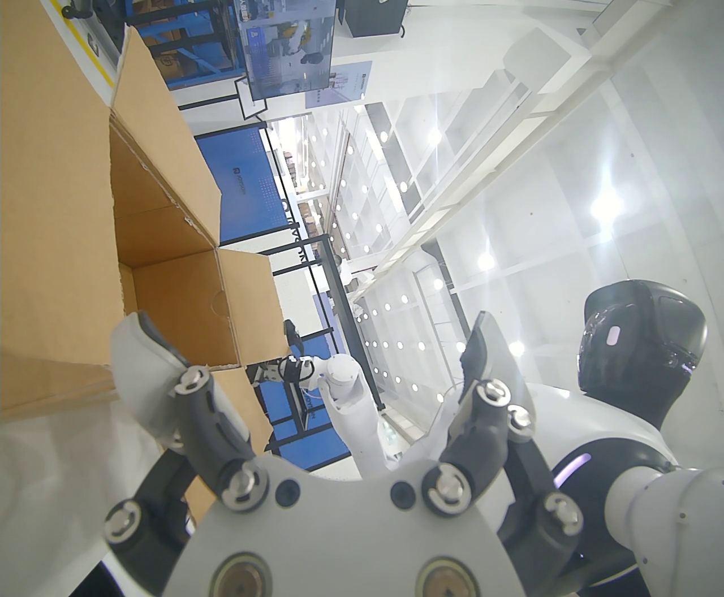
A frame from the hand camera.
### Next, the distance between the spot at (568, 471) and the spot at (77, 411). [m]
approximately 0.59 metres

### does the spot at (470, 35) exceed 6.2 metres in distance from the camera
nope

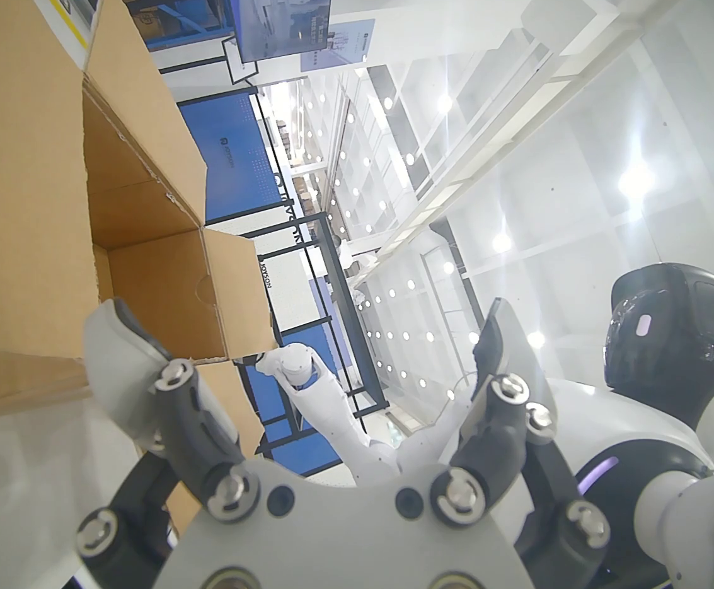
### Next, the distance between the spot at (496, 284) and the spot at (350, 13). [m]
approximately 4.81 metres

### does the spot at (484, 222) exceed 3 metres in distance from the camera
yep

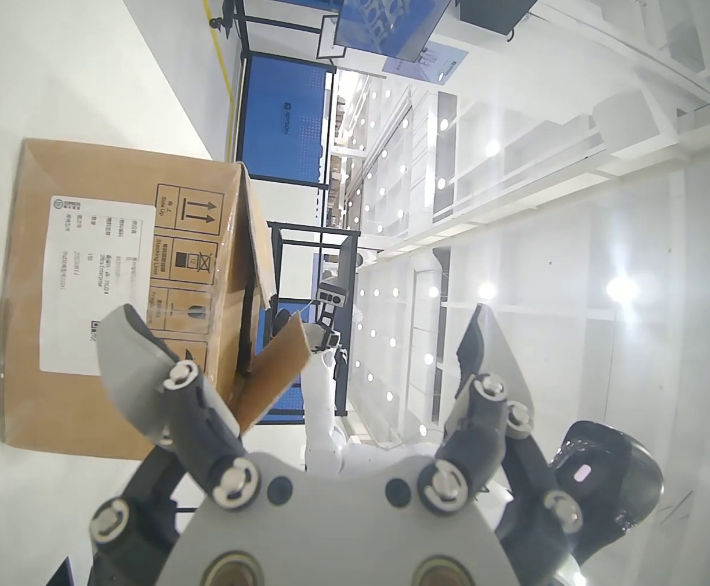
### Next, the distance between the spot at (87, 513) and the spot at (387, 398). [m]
approximately 6.98 metres

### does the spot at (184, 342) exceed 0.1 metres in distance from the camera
yep

